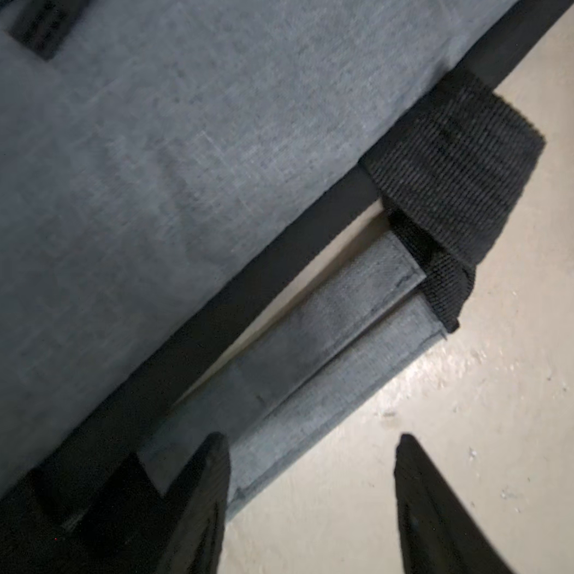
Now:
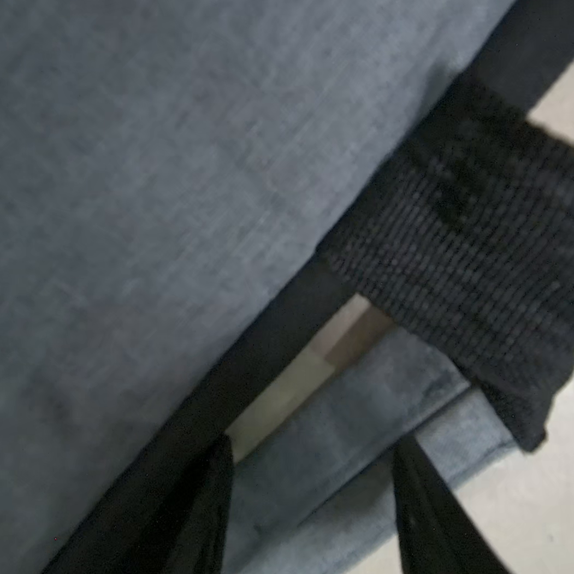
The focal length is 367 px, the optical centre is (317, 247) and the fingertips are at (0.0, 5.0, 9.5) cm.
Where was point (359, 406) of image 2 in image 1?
[348, 297]
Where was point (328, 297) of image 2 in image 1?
[361, 196]
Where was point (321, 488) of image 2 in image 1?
[313, 364]
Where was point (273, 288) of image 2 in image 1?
[331, 179]
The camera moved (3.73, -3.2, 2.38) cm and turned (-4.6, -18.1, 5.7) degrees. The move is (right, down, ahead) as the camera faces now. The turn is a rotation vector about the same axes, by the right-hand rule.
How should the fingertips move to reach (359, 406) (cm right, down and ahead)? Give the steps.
Same point in image 1: (348, 297)
Lens distortion: small
Without the rotation = (348, 297) rotated by (4.6, 18.1, -5.7) degrees = (475, 260)
Shift in y = 260 - 406 = -146 px
Pixels from centre = 260 - 247 = 13 px
Depth = (focal length * move down - pixels from centre * move ahead) / shift = (367 * (-3.2) - 13 * 2.38) / (-146) = (-1174.4 - 30.94) / (-146) = -1205.34 / (-146) = 8.3 cm
Right of the camera: about 0.9 cm
Down from the camera: about 3.3 cm
Offset = (right, down, depth) - fingertips = (0.9, 3.3, 8.3) - (0.0, 5.0, 9.5) = (0.9, -1.7, -1.2) cm
Between the fingers? no
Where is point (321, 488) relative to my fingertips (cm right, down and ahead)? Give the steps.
Same point in image 1: (313, 364)
Lens distortion: small
Without the rotation = (313, 364) rotated by (4.6, 18.1, -5.7) degrees = (442, 331)
Shift in y = 331 - 488 = -157 px
Pixels from centre = 331 - 247 = 84 px
Depth = (focal length * move down - pixels from centre * move ahead) / shift = (367 * (-3.2) - 84 * 2.38) / (-157) = (-1174.4 - 199.92) / (-157) = -1374.32 / (-157) = 8.8 cm
Right of the camera: about 0.1 cm
Down from the camera: about 5.4 cm
Offset = (right, down, depth) - fingertips = (0.1, 5.4, 8.8) - (0.0, 5.0, 9.5) = (0.1, 0.4, -0.7) cm
Between the fingers? yes
